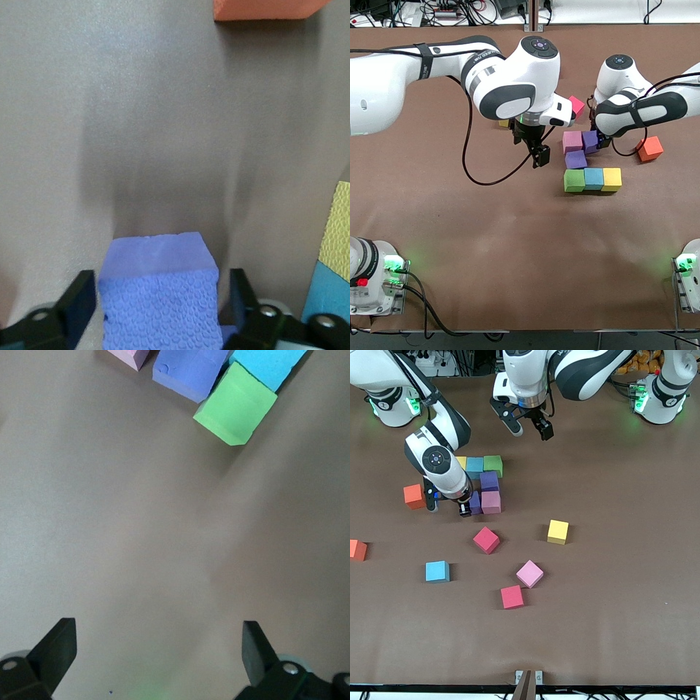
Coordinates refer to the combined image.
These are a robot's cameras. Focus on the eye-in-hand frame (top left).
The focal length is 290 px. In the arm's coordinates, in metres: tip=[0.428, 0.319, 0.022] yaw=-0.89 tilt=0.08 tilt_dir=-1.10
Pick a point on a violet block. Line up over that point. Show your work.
Violet block: at (158, 299)
Where the gripper would land: (163, 278)
Gap right in the picture ≈ -0.003 m
Gap up in the picture ≈ 0.005 m (measured parallel to the ground, though from here the point appears below the landing spot)
Picture right, in the arm's axes = (cos(yaw), sin(yaw)) = (cos(-0.89), sin(-0.89)) = (0.629, -0.777)
Picture up, in the arm's axes = (-sin(yaw), cos(yaw)) = (0.777, 0.629)
Move = gap right × picture right + gap up × picture up = -0.003 × (0.629, -0.777) + 0.005 × (0.777, 0.629) = (0.002, 0.005) m
Target = tip + move = (0.428, 0.319) + (0.002, 0.005) = (0.430, 0.324) m
Length of the move = √(0.002² + 0.005²) = 0.005 m
Already lined up (within 0.02 m)? 0.005 < 0.02, so yes
